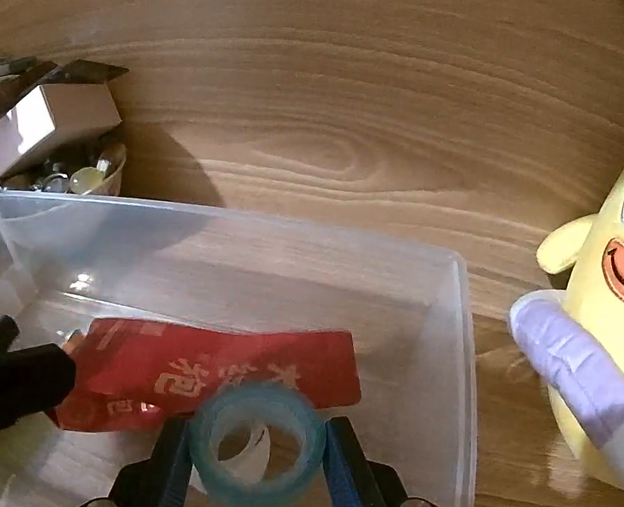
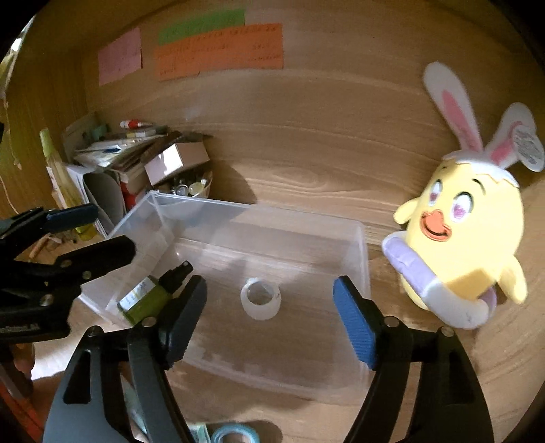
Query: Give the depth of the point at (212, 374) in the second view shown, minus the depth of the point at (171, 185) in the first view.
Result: -5.7in
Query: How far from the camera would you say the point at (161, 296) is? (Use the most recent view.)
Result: 7.0in
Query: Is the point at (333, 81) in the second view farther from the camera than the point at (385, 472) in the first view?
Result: yes
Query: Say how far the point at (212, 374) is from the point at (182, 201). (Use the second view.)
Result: 7.5in
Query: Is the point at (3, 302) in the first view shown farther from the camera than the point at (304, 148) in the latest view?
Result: no
